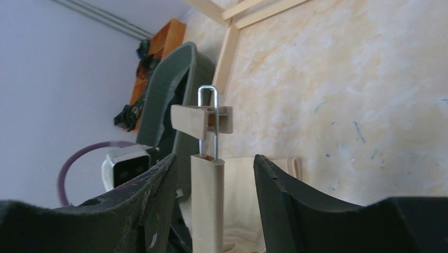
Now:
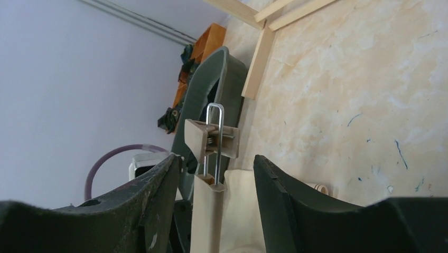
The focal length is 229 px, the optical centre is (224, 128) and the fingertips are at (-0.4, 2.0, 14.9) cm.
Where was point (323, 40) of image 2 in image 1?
[288, 39]
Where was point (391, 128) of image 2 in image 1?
[350, 112]
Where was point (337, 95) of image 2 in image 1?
[304, 87]
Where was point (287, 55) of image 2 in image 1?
[254, 51]
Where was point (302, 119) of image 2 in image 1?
[273, 109]
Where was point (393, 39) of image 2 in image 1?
[347, 39]
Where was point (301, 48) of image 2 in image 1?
[267, 46]
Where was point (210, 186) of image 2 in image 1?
[211, 161]
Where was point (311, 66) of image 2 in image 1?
[278, 61]
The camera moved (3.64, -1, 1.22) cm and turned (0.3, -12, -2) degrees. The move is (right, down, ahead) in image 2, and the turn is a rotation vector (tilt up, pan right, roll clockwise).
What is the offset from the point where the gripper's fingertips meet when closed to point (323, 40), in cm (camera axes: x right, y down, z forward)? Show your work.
Match in image 1: (288, 39)
Lens distortion: small
With the camera's turn undone = (288, 39) rotated by (-0.3, 12, 2) degrees = (347, 36)
Shift in x = 347 - 323 = 24 px
Pixels from centre = 347 - 224 = 123 px
Depth = (focal length * move right - pixels from centre * move ahead) / shift = (229 * 3.64 - 123 * 1.22) / 24 = (833.56 - 150.06) / 24 = 683.5 / 24 = 28.5 cm
Right of the camera: about 12.5 cm
Down from the camera: about -11.0 cm
From the fingertips = (right, down, depth) - fingertips = (12.5, -11.0, 28.5) - (-0.4, 2.0, 14.9) = (12.9, -13.0, 13.6) cm
If I closed now, would that point be between the fingertips? no
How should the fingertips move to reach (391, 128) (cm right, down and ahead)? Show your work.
Match in image 1: (350, 112)
Lens distortion: small
With the camera's turn undone = (350, 112) rotated by (-0.3, 12, 2) degrees = (422, 117)
Shift in x = 422 - 391 = 31 px
Pixels from centre = 422 - 224 = 198 px
Depth = (focal length * move right - pixels from centre * move ahead) / shift = (229 * 3.64 - 198 * 1.22) / 31 = (833.56 - 241.56) / 31 = 592 / 31 = 19.1 cm
Right of the camera: about 14.2 cm
Down from the camera: about 0.0 cm
From the fingertips = (right, down, depth) - fingertips = (14.2, 0.0, 19.1) - (-0.4, 2.0, 14.9) = (14.6, -2.0, 4.2) cm
If I closed now, would that point be between the fingertips? no
